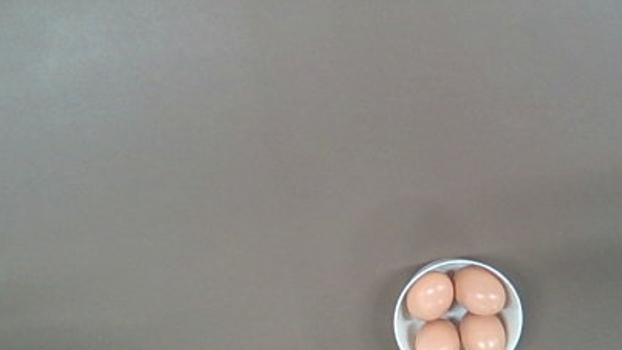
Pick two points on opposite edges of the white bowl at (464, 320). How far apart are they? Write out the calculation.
Physical span ~ 11.7 cm
Edges: (395, 320), (522, 320)
Span in pixels = 522 - 395 = 127 px
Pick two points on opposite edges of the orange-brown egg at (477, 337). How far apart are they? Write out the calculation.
Physical span ~ 4.1 cm
Edges: (460, 337), (505, 337)
Span in pixels = 505 - 460 = 45 px
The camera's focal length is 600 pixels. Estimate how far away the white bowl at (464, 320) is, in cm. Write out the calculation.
Distance = focal length * physical span / span in pixels = 600 * 11.7 / 127 = 55.3 cm
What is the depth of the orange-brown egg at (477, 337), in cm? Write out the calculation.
Distance = focal length * physical span / span in pixels = 600 * 4.1 / 45 = 54.7 cm
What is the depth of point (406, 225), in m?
0.578
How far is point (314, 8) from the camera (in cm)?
54.2
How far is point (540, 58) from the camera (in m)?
0.550
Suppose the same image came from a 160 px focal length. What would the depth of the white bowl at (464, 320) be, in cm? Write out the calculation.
Distance = focal length * physical span / span in pixels = 160 * 11.7 / 127 = 14.7 cm
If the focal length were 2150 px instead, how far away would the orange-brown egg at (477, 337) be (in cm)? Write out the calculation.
Distance = focal length * physical span / span in pixels = 2150 * 4.1 / 45 = 195.9 cm
